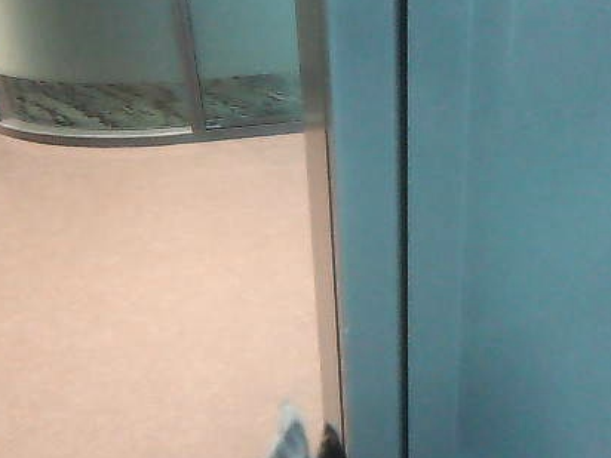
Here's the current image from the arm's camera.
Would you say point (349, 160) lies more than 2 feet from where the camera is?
no

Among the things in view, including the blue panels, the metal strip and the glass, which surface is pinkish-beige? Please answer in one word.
Floor

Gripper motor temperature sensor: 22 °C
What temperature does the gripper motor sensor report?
22 °C

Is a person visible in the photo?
No, none is visible.

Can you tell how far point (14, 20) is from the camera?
8.0 feet

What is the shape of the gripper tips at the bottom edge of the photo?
Pointed and tapering

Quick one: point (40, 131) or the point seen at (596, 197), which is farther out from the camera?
point (40, 131)

